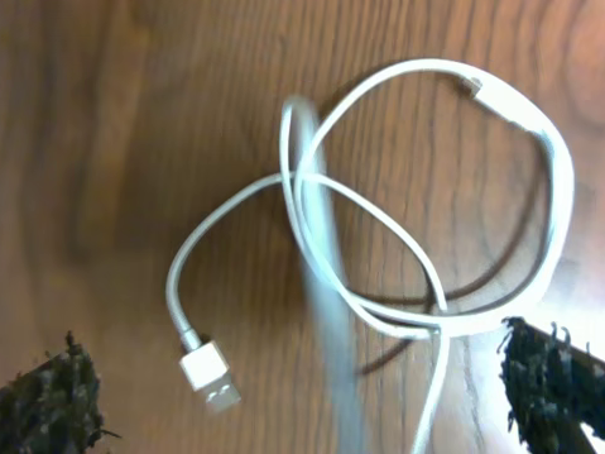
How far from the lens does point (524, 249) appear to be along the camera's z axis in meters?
0.154

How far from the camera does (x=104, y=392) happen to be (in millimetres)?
169

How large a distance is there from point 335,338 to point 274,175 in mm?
68

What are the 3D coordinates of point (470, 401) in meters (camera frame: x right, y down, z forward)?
(0.063, 0.066, 0.157)

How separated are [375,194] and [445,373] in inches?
2.88

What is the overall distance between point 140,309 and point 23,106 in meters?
0.100

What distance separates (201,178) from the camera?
164 millimetres

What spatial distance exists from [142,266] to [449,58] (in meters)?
0.145

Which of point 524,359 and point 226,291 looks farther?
point 226,291

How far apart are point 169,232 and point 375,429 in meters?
0.112

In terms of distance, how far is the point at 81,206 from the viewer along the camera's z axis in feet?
0.551

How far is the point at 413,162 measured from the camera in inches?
6.18

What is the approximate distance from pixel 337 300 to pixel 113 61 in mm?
134

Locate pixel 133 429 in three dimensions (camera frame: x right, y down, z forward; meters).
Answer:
(-0.071, 0.084, 0.168)

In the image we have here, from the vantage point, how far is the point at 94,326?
0.553 feet

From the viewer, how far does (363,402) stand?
160 mm

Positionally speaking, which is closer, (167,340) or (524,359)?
(524,359)

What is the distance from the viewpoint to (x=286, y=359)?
0.162 meters

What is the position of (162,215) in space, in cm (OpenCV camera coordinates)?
(-5.7, -0.5, 16.5)

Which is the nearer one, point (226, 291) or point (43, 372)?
point (43, 372)

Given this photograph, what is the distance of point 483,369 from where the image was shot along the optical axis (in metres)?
0.156
